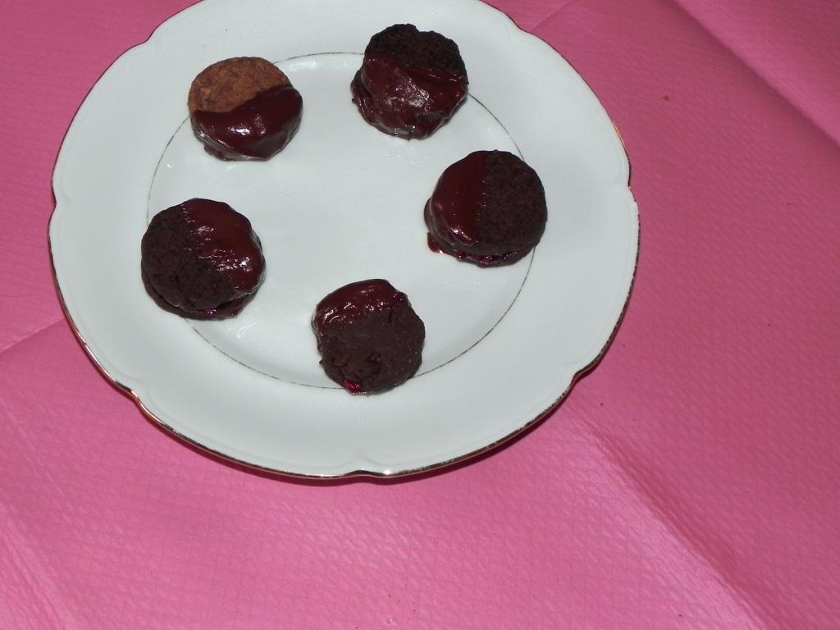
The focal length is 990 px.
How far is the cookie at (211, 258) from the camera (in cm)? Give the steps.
Edges: (141, 258), (264, 258)
True size ≈ 5.0 cm
Size in pixels = 264 − 141 = 123 px
Depth = focal length × true size / size in pixels = 990 × 5.0 / 123 = 40.2 cm
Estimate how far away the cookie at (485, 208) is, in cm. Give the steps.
Edges: (424, 211), (547, 211)
True size ≈ 5.3 cm
Size in pixels = 547 − 424 = 123 px
Depth = focal length × true size / size in pixels = 990 × 5.3 / 123 = 42.7 cm
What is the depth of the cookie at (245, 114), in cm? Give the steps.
Edges: (187, 106), (303, 106)
True size ≈ 5.1 cm
Size in pixels = 303 − 187 = 116 px
Depth = focal length × true size / size in pixels = 990 × 5.1 / 116 = 43.5 cm
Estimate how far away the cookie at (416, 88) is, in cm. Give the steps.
Edges: (351, 83), (468, 82)
True size ≈ 5.2 cm
Size in pixels = √((468 − 351)² + (83 − 82)²) = 117 px
Depth = focal length × true size / size in pixels = 990 × 5.2 / 117 = 44.0 cm
